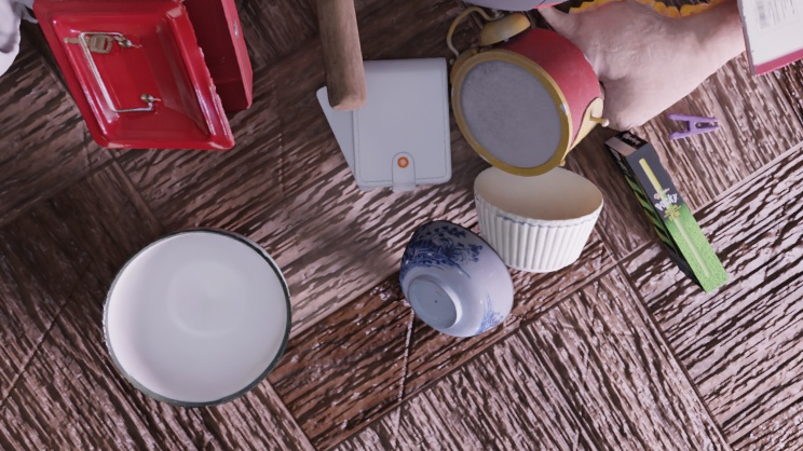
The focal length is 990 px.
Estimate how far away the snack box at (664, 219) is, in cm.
91.2
